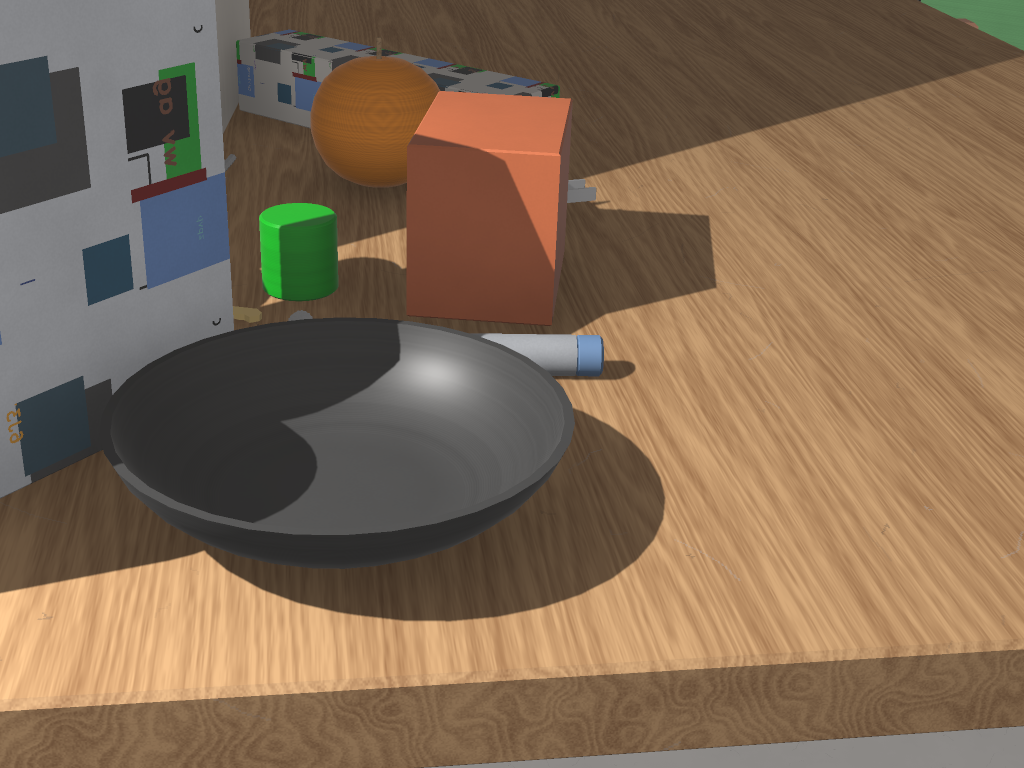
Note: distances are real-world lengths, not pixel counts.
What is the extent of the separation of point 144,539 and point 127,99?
0.129 meters

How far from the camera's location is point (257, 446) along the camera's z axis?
0.434 m

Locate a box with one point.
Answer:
(488, 207)

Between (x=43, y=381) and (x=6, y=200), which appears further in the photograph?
(x=43, y=381)

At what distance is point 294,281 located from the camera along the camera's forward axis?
21.57 inches

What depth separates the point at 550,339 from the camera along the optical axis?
49.2 cm

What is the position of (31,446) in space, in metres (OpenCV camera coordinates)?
(-0.144, 0.019, 0.412)

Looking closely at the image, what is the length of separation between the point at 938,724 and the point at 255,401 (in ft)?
0.748

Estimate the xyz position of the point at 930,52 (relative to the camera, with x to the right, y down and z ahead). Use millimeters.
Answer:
(311, -247, 1022)

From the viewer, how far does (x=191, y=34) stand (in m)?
0.419

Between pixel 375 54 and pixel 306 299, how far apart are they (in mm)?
264

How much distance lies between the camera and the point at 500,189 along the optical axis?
0.516m

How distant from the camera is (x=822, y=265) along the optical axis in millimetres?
611

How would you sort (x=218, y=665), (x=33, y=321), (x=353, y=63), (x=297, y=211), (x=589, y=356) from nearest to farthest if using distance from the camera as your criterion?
(x=218, y=665) → (x=33, y=321) → (x=589, y=356) → (x=297, y=211) → (x=353, y=63)

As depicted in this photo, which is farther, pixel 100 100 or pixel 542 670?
pixel 100 100

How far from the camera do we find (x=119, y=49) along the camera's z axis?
1.307 feet

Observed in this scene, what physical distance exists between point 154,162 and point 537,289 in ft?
0.544

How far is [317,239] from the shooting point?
54.3 cm
